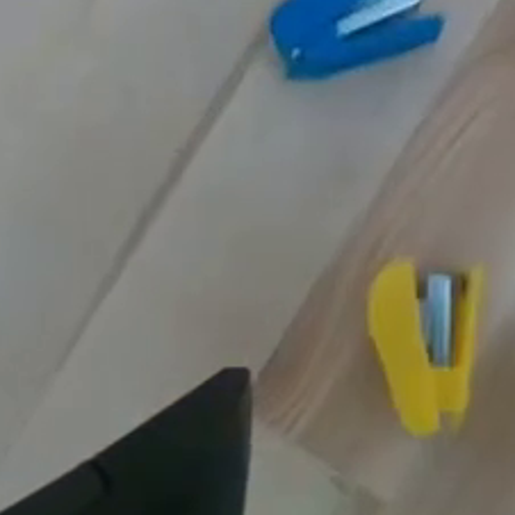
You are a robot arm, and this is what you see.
Which of the blue stapler at pixel (345, 23) or the yellow stapler at pixel (422, 308) leaves more empty space between itself and the top of the image?
Answer: The yellow stapler.
A person stands in front of the camera, facing it. Which of their hands, left or right, is farther from the blue stapler at pixel (345, 23)?
Answer: Right.
Which way should the yellow stapler at pixel (422, 308) slide to reach the farther side edge of the photo, right or left?
Answer: Left.
